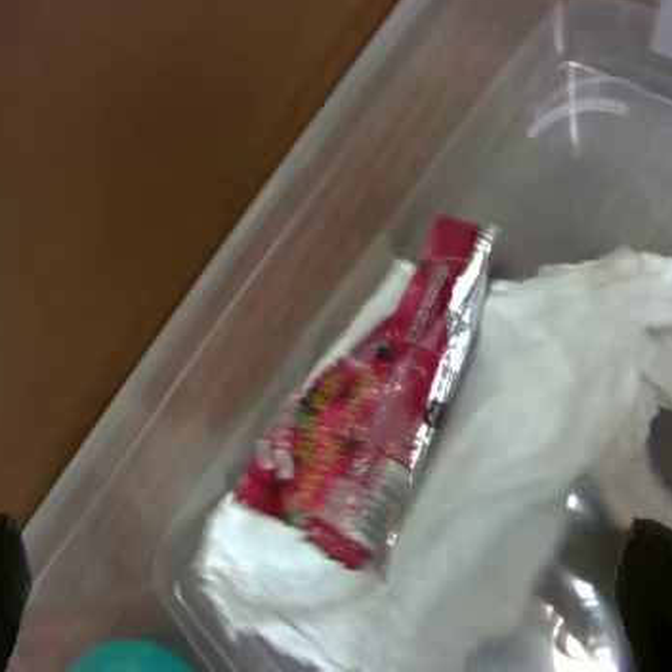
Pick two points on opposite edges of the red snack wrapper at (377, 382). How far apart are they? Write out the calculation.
Actual size ≈ 13.3 cm
Endpoints: (305, 534), (455, 220)
Size in pixels = √((455 − 305)² + (534 − 220)²) = 348 px
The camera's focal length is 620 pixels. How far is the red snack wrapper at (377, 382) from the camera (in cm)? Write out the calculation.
Distance from the camera = focal length × actual size / size in pixels = 620 × 13.3 / 348 = 23.7 cm
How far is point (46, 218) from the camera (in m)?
0.228
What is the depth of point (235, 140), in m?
0.278
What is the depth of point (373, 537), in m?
0.229
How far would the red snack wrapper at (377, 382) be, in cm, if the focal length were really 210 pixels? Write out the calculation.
Distance from the camera = focal length × actual size / size in pixels = 210 × 13.3 / 348 = 8.0 cm
